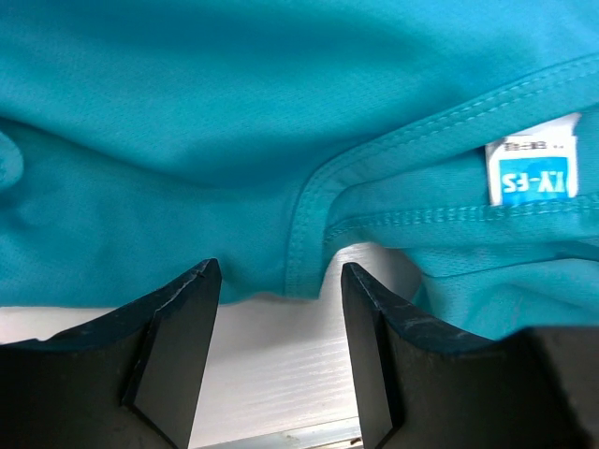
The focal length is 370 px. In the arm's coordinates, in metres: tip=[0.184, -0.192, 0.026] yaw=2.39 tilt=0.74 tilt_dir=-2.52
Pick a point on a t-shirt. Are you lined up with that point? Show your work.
T-shirt: pixel (263, 136)
Spot straight below the gripper: (279, 269)
Gap right in the image ≈ -0.009 m
Gap up in the image ≈ 0.051 m
Image right, in the arm's axes = (cos(yaw), sin(yaw)) = (cos(2.39), sin(2.39)) = (-0.731, 0.683)
Image up, in the arm's axes = (-sin(yaw), cos(yaw)) = (-0.683, -0.731)
Move = gap right · image right + gap up · image up = -0.009 · (-0.731, 0.683) + 0.051 · (-0.683, -0.731) = (-0.028, -0.043) m
Goal = tip + move = (0.184, -0.192) + (-0.028, -0.043) = (0.156, -0.235) m
Distance to move = √((-0.028)² + (-0.043)²) = 0.051 m
Lined up (within 0.02 m)? 0.051 ≥ 0.02, so no
